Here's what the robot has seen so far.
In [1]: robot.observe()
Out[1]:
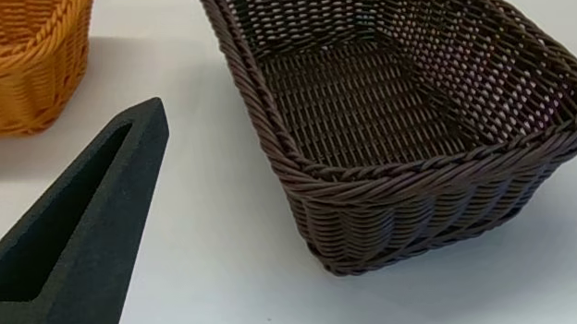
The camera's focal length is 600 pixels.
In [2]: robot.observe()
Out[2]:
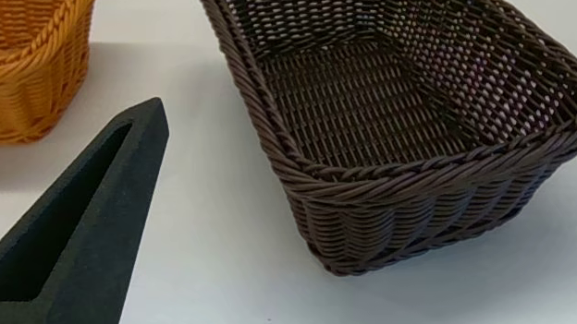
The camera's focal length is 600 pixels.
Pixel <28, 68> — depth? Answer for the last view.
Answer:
400 millimetres
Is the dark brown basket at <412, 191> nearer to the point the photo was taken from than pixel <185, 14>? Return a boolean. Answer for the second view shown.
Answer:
true
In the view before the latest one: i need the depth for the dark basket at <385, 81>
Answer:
487 millimetres
